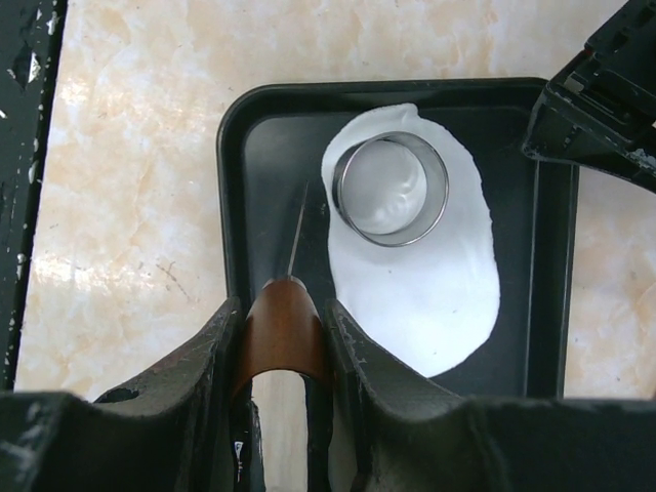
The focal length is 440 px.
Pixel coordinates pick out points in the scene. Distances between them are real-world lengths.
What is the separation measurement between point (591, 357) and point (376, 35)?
0.981 ft

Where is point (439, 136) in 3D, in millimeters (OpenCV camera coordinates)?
(76, -76, 313)

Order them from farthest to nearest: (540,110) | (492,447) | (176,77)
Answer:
(176,77) → (540,110) → (492,447)

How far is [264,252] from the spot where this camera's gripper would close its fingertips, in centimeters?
16.4

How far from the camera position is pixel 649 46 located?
0.215 meters

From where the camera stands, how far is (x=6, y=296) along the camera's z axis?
0.936 feet

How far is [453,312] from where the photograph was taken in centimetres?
32.8

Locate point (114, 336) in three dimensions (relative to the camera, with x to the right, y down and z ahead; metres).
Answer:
(-0.152, 0.064, 0.303)

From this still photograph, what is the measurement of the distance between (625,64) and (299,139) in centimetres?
17.9

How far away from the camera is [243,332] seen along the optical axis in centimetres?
11.7

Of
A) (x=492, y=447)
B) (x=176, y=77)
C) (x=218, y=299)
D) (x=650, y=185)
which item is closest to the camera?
(x=492, y=447)

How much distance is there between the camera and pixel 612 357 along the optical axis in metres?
0.370

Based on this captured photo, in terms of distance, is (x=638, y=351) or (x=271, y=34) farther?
(x=638, y=351)

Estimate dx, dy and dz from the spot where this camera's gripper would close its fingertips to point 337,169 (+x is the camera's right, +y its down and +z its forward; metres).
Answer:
(0.020, -0.074, 0.156)

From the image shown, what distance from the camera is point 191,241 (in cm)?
30.1

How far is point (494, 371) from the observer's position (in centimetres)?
35.5

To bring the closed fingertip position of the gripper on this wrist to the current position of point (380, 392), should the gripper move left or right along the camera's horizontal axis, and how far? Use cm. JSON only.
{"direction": "right", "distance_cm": 2.3}

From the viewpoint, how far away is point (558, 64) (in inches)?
12.58

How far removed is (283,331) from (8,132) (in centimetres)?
26.5

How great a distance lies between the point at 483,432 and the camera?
3.4 centimetres

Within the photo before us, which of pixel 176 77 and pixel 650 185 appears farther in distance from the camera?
pixel 176 77

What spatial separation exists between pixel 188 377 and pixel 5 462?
0.054 meters

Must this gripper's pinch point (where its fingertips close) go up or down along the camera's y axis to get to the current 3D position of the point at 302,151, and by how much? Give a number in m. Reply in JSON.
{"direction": "up", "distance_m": 0.086}

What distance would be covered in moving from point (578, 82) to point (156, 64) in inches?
9.52

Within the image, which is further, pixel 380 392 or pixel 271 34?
pixel 271 34

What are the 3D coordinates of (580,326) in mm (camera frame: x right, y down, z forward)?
(198, 63, 360)

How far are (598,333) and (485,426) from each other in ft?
1.282
